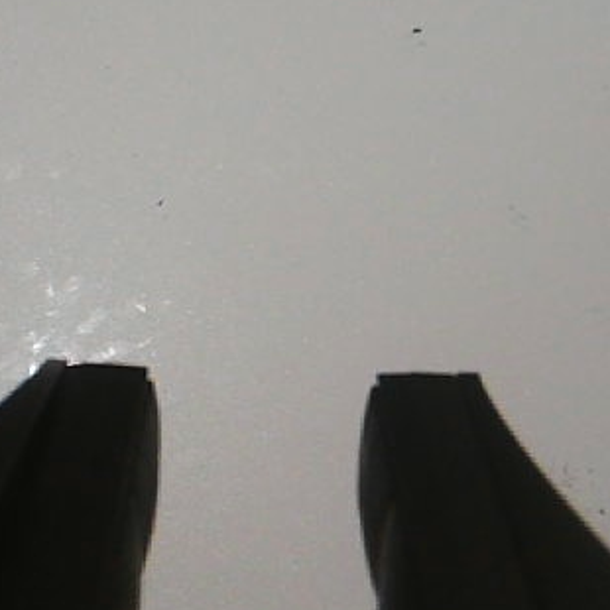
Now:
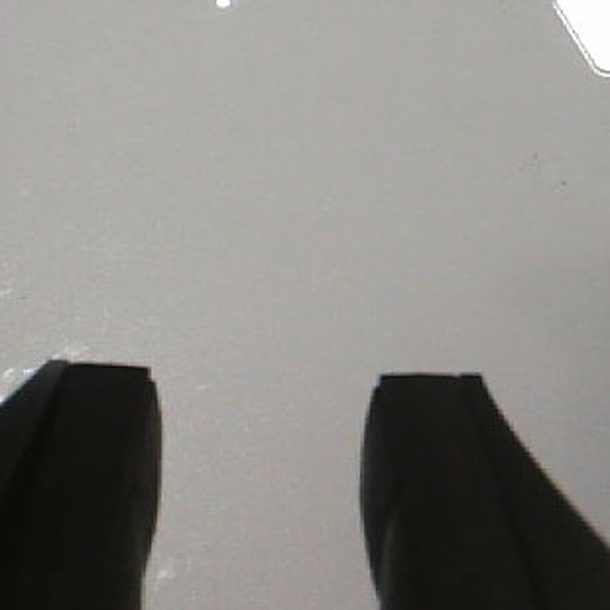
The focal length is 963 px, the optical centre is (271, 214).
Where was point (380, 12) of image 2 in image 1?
[367, 228]
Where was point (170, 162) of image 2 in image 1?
hidden
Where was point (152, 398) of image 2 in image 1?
on the gripper
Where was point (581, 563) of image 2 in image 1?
on the gripper
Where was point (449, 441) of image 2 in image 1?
on the gripper
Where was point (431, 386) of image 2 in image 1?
on the gripper
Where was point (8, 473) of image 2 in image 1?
on the gripper
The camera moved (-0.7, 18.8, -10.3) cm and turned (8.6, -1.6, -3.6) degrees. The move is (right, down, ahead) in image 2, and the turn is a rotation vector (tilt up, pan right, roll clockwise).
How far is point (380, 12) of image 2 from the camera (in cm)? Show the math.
Match in image 1: (367, 228)
Lens distortion: small
Corrected for the turn = (367, 228) rotated by (-8.6, 1.6, 3.6) degrees = (390, 381)
Shift in y = 381 - 12 = 369 px
Pixels from centre = 381 - 214 = 167 px
Depth = (focal length * move down - pixels from centre * move ahead) / shift = (963 * 18.8 - 167 * (-10.3)) / 369 = (18104.4 - (-1720.1)) / 369 = 19824.5 / 369 = 53.7 cm
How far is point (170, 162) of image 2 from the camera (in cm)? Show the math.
Match in image 1: hidden, so can't triangulate
Estimated depth: about 46.2 cm
